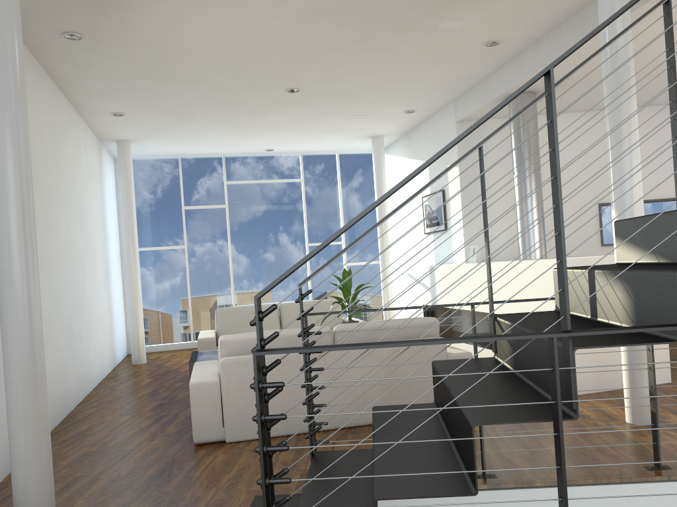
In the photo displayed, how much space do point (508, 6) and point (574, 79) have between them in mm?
1205

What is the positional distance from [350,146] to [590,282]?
5.76 meters

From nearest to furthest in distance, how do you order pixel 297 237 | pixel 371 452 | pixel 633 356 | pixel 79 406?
pixel 371 452 → pixel 633 356 → pixel 79 406 → pixel 297 237

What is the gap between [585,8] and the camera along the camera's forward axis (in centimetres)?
365

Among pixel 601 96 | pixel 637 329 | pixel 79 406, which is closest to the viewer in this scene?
pixel 637 329

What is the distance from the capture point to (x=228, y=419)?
10.2ft

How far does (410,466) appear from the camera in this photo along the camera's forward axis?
1607 millimetres

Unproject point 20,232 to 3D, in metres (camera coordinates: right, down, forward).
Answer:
(-1.24, -0.14, 2.30)

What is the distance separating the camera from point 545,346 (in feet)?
5.24

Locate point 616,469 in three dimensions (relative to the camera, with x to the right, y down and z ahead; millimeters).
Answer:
(1122, 809, 2365)

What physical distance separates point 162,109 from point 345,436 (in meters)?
3.54

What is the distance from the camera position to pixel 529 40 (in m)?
4.15

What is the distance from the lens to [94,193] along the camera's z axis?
18.6 feet

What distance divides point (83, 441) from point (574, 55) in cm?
391

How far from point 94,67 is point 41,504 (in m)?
3.00

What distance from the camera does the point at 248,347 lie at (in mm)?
3200

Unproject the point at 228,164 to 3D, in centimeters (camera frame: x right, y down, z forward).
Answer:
(-142, -134, 755)

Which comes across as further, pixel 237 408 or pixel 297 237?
pixel 297 237

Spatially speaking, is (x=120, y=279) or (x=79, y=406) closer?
(x=79, y=406)

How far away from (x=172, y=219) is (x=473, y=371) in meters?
6.01

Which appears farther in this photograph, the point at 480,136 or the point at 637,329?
the point at 480,136

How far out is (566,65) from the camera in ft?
13.5

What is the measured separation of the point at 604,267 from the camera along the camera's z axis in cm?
190
